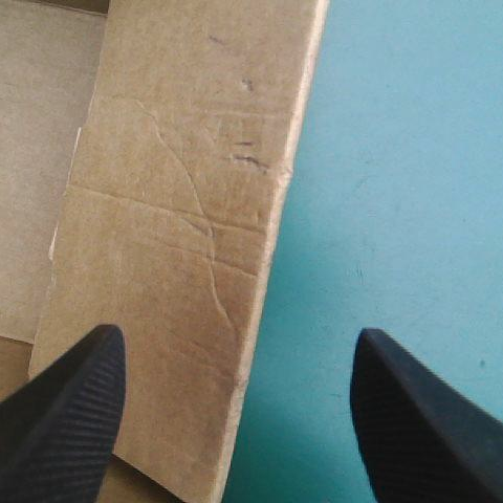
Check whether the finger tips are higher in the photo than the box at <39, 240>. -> No.
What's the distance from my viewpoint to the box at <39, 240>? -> Roughly 10.8 inches.
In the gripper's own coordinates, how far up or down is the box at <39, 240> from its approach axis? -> Down by 1.2 inches.
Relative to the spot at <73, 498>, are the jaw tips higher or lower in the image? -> Higher.
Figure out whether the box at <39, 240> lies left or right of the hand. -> Left.
